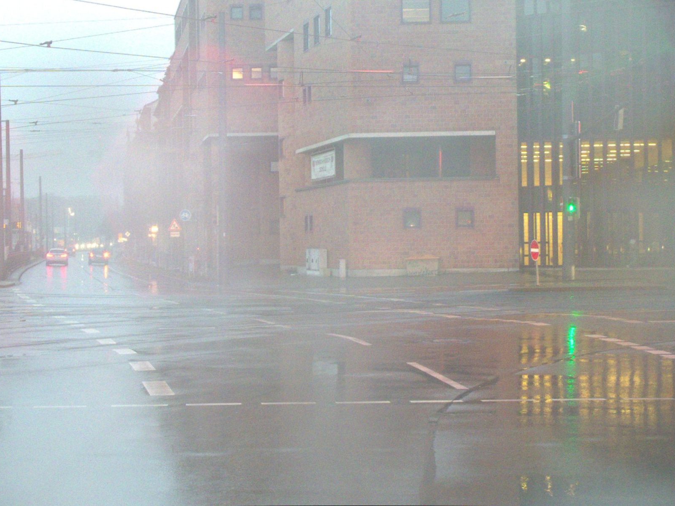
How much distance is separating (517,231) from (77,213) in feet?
66.9

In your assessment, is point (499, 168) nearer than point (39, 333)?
No

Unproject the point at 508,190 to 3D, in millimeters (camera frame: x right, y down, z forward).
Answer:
(7787, -2815, 65829)

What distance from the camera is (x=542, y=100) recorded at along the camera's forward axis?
65810 mm

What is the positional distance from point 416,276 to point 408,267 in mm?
621

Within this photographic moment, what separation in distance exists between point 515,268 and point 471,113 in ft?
24.0

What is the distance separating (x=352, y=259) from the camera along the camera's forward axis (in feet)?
220

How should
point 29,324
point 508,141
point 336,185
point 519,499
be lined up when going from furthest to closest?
point 336,185 > point 508,141 > point 29,324 > point 519,499

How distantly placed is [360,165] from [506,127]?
7.06m

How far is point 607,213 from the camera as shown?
6439 centimetres

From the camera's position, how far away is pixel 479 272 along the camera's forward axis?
66.0 m

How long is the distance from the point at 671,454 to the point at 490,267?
81.5ft

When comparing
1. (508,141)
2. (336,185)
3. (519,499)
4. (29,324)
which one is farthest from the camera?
(336,185)

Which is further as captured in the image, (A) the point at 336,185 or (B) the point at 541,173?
(A) the point at 336,185

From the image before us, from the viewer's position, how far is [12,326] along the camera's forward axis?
57085 mm

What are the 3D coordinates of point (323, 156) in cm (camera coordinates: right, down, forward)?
(-72, -508, 7644)

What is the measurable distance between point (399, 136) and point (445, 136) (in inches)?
87.3

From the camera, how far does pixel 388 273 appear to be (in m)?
66.3

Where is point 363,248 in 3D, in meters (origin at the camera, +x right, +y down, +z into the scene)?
(1.21, -0.18, 66.35)

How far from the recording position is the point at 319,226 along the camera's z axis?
3001 inches

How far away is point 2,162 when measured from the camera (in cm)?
5665

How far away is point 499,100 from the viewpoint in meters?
65.8

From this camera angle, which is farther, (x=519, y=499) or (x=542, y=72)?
(x=542, y=72)
